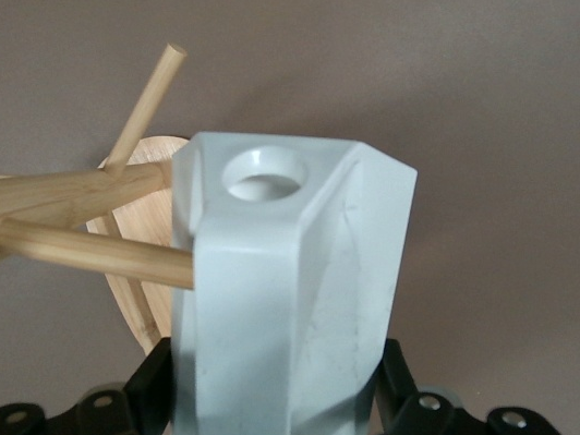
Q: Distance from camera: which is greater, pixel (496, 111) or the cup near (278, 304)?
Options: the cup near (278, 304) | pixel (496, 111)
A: pixel (496, 111)
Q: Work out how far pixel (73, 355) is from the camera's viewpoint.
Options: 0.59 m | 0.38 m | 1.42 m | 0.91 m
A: 0.38 m
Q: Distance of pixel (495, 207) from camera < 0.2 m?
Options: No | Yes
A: No
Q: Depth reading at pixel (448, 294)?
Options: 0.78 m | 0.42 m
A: 0.42 m
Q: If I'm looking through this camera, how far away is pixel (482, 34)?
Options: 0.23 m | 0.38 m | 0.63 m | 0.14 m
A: 0.38 m
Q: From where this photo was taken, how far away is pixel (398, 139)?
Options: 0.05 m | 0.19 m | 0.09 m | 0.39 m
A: 0.39 m
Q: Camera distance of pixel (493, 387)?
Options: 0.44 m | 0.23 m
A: 0.44 m
